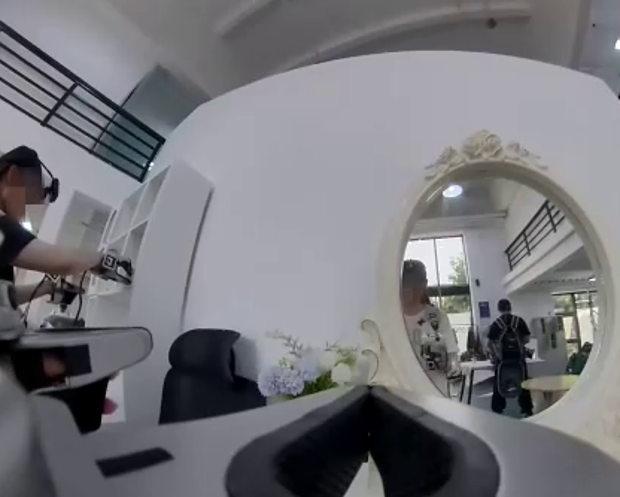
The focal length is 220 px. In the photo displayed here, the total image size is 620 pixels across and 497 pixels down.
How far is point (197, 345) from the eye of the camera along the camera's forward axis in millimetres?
723

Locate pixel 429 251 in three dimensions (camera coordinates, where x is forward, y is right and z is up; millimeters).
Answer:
(457, 267, -2)

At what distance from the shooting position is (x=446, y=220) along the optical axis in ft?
1.550

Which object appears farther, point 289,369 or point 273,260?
point 273,260

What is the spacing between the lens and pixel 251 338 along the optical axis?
710 millimetres

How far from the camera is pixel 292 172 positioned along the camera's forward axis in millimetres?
884

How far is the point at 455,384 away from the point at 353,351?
21.2cm

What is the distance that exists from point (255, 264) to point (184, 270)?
0.515m

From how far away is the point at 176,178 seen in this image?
1114mm

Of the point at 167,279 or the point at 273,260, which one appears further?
the point at 167,279

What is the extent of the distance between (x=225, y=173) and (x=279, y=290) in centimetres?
84.3

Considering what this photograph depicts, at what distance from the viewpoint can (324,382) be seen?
0.371 meters

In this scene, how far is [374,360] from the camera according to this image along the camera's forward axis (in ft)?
1.309

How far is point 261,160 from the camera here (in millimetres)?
1069

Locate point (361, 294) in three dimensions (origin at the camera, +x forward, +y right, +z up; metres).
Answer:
(0.533, 0.123, -0.113)

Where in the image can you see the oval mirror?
(494, 294)

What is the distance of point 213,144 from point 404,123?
138.9 centimetres
